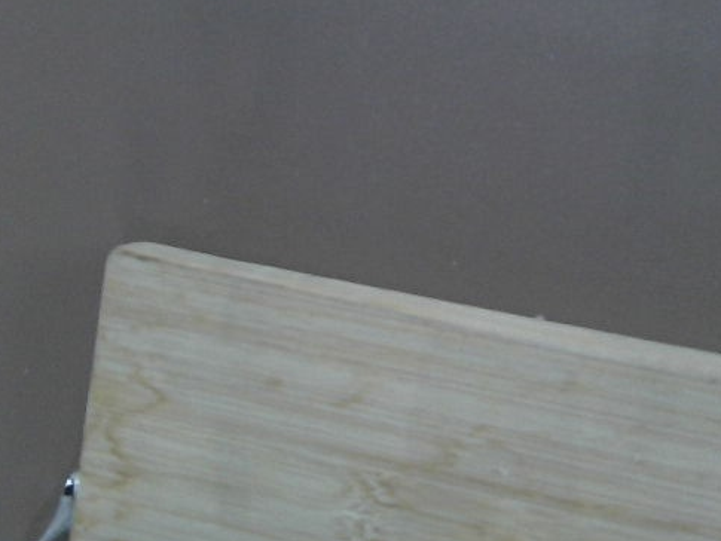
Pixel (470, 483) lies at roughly 16 centimetres from the camera.
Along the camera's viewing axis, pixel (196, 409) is 17 centimetres out.
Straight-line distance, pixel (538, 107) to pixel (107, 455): 14 centimetres.
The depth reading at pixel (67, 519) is 19 centimetres.
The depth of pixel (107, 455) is 18 centimetres.
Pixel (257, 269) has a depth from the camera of 17 centimetres.
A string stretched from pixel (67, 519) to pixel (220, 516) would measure 5 centimetres.
